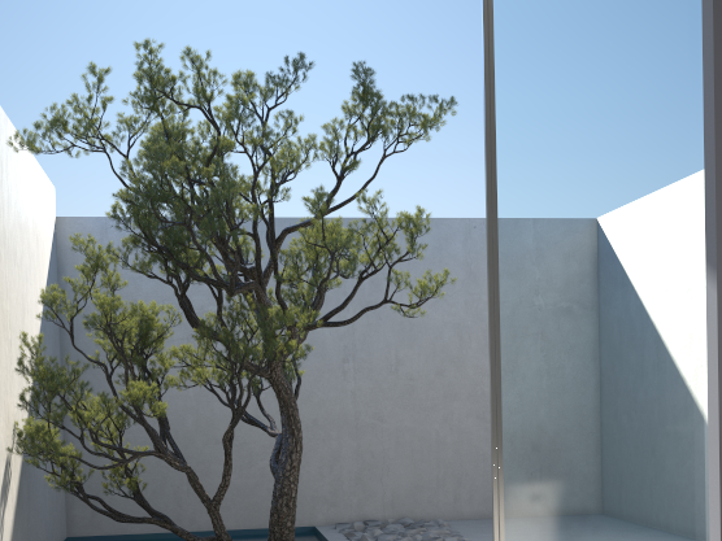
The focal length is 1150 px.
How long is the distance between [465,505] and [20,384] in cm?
440

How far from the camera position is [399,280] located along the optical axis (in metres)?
6.53

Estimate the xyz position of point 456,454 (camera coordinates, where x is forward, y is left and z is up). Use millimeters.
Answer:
(10345, -870, -1674)

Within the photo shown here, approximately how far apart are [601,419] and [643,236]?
751 mm

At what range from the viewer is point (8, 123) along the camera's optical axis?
25.3 feet

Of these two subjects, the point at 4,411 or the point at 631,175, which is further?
the point at 4,411

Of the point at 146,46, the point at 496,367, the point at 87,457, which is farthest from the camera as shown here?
the point at 87,457

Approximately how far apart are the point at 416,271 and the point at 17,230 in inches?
151

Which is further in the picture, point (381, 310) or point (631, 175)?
point (381, 310)

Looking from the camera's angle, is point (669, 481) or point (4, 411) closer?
point (669, 481)

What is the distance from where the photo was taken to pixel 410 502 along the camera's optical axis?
10.2 meters

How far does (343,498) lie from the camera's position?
10154 mm

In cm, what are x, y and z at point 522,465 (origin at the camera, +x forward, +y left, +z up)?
(445, -64, -76)

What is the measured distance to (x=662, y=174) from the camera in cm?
467

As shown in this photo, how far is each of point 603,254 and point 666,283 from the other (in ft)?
0.95

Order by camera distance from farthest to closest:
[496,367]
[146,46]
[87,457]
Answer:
[87,457] > [146,46] > [496,367]

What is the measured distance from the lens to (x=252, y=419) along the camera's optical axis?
25.1 ft

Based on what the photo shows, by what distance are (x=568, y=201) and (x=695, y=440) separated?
1.09 meters

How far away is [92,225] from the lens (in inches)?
399

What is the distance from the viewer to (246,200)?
686 cm

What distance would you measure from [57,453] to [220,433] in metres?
4.14

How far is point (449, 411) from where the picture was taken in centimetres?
1038

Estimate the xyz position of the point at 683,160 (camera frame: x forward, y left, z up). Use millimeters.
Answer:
(4683, -1296, 438)
